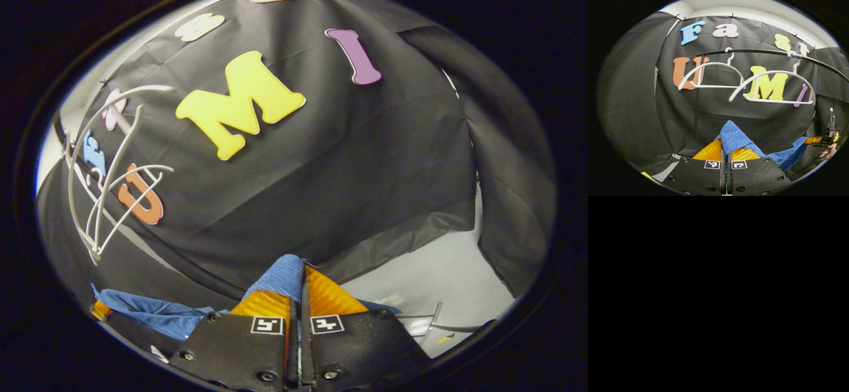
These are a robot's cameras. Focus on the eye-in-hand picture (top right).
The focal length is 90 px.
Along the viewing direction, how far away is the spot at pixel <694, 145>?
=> 0.84 m
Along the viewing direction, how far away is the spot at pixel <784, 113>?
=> 0.62 m
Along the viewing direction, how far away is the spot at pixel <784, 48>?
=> 0.49 m
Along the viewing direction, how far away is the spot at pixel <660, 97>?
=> 0.69 m
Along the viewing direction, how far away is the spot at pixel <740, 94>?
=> 0.63 m
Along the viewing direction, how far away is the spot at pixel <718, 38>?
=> 0.56 m
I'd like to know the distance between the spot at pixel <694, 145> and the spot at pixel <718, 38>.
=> 1.23 m
